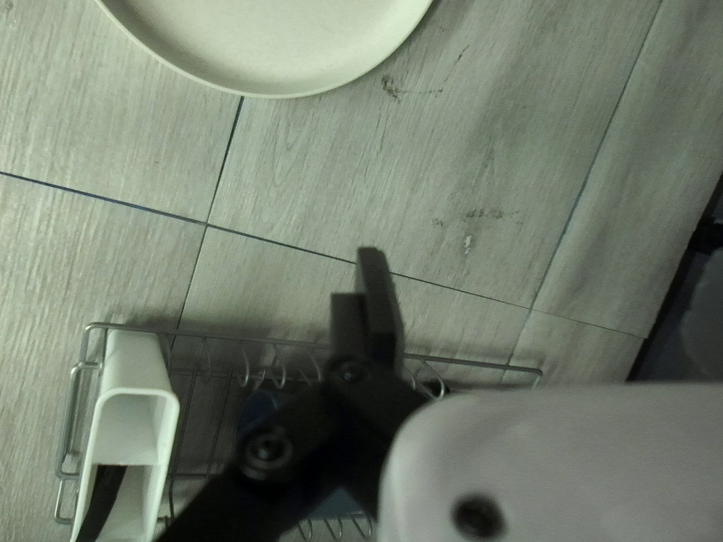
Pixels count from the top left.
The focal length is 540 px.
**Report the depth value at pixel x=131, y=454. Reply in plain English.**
Roughly 31.1 cm from the viewpoint.

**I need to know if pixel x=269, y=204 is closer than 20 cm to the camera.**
Nope.

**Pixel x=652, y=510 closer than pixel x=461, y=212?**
Yep.

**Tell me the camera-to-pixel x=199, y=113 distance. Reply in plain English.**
35.0 cm, roughly.

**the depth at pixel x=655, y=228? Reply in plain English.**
Around 54.2 cm.

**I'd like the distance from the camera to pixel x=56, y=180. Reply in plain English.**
32.7 cm or so.

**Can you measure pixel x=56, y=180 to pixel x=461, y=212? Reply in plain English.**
Estimated: 29.9 cm.

